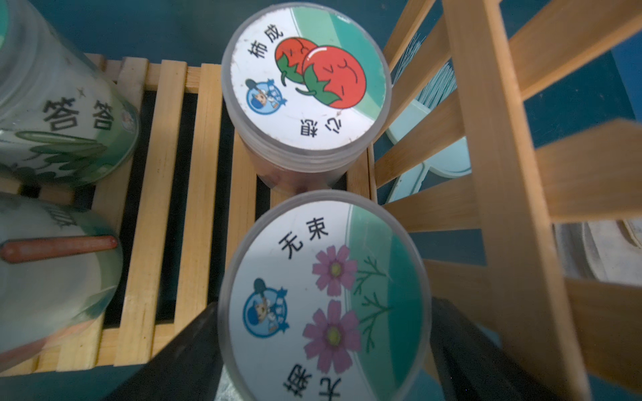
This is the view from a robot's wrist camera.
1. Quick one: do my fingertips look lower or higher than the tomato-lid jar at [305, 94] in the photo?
lower
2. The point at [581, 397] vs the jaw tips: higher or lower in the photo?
lower
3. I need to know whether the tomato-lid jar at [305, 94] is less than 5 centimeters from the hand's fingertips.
no
